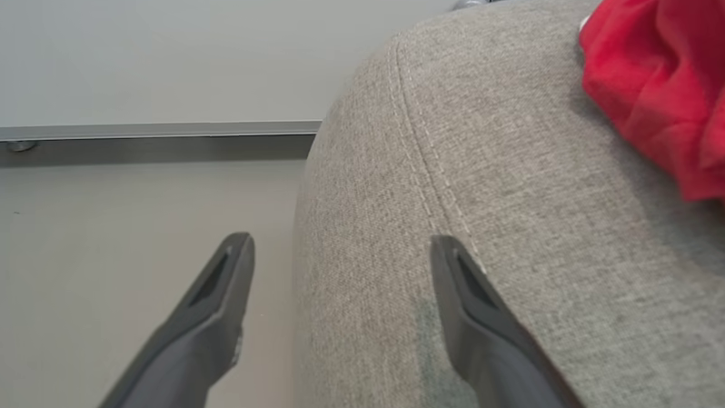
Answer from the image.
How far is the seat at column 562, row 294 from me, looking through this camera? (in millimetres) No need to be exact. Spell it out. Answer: One hundred eight millimetres
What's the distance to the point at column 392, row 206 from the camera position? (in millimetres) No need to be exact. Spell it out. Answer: One hundred fifty-one millimetres
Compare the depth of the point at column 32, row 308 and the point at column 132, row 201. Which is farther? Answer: The point at column 132, row 201
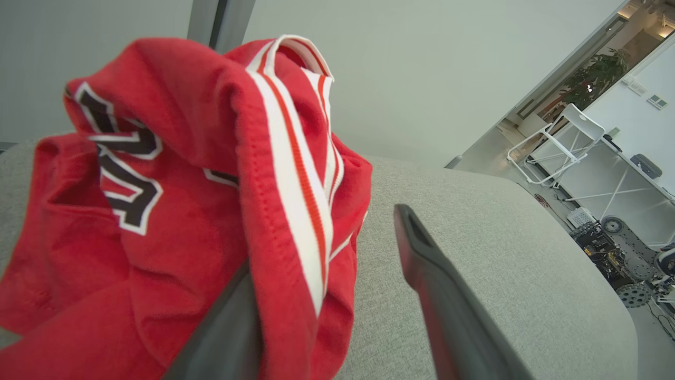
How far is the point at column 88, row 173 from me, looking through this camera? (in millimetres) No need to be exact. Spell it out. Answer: One hundred six millimetres
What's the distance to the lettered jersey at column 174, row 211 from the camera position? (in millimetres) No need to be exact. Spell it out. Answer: One hundred two millimetres
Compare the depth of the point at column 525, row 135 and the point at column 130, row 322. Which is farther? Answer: The point at column 525, row 135
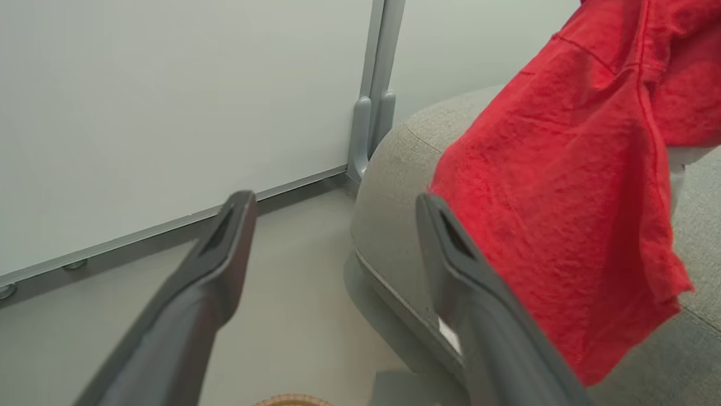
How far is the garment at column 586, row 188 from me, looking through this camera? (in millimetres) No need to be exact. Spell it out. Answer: Two hundred eleven millimetres
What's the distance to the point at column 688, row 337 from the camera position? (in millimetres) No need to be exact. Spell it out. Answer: Three hundred thirty-six millimetres
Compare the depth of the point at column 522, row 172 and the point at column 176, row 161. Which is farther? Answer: The point at column 176, row 161
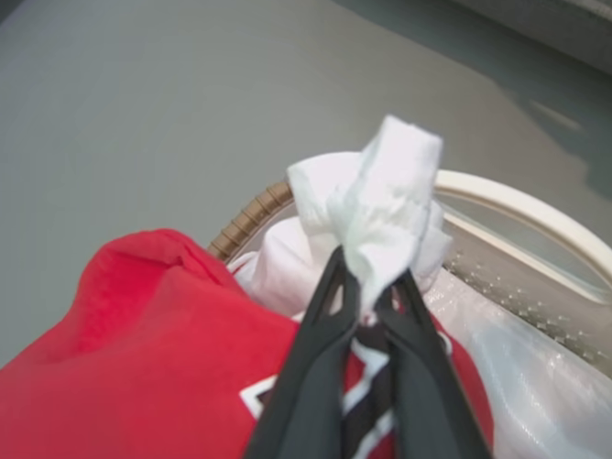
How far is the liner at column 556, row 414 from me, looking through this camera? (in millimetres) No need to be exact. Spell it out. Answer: Two hundred twenty-two millimetres
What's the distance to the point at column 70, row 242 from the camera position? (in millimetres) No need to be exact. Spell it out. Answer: Three hundred eighty-nine millimetres
